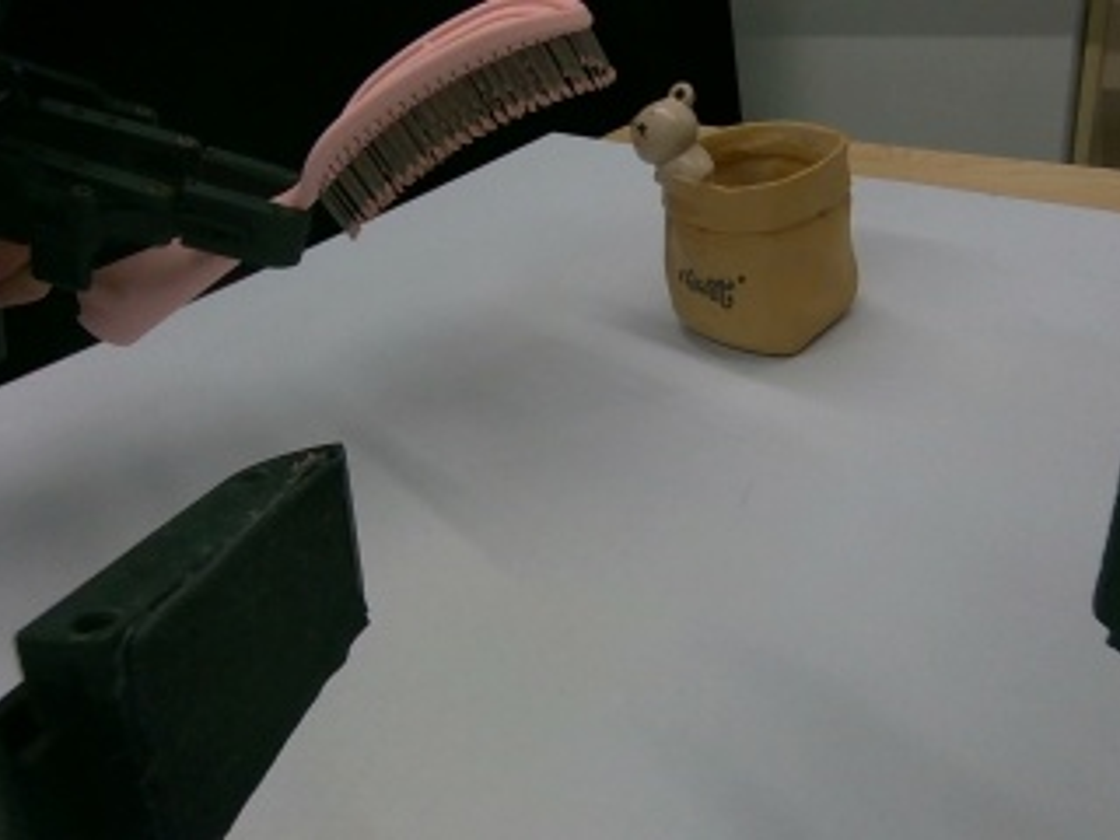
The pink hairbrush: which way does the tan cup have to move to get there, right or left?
left
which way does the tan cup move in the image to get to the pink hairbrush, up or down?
up
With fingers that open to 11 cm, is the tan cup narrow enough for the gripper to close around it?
yes
